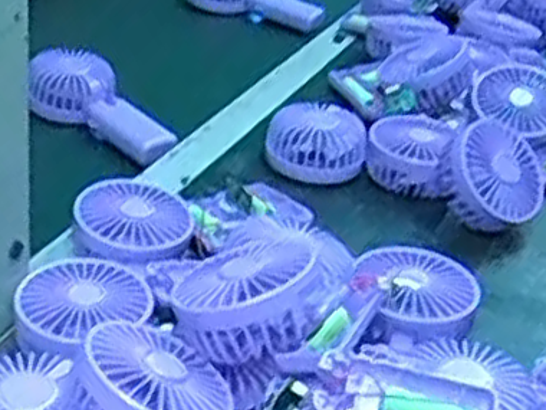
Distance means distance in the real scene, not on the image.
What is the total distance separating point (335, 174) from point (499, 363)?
0.986ft

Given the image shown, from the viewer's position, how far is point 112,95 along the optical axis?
978mm

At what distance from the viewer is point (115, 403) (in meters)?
0.505

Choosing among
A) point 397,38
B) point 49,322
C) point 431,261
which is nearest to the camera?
point 49,322

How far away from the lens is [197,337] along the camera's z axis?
0.578m

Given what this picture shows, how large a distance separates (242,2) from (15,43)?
29.85 inches

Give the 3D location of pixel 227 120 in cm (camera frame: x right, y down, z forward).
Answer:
(-4.6, -8.5, 101.1)

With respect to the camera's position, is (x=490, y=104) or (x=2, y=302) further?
(x=490, y=104)

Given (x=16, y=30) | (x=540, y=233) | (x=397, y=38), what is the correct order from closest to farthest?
(x=16, y=30), (x=540, y=233), (x=397, y=38)

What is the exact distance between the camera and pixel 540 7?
3.963ft

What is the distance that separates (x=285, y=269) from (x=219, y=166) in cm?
33.0

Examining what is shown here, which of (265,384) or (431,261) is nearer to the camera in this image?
(265,384)

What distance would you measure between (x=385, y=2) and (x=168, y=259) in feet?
2.162

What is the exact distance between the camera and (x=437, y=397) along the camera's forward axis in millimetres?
534

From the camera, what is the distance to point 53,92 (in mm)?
972

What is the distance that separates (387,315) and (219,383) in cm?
14.6

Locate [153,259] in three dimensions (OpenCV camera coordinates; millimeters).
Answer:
(-85, 38, 708)

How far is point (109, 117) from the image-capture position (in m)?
0.950

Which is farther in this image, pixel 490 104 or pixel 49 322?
pixel 490 104

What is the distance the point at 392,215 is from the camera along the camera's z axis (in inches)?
35.11

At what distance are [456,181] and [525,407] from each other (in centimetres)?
25.7

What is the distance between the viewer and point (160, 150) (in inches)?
36.57

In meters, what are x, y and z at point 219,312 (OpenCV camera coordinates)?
(-0.030, 0.059, 0.552)
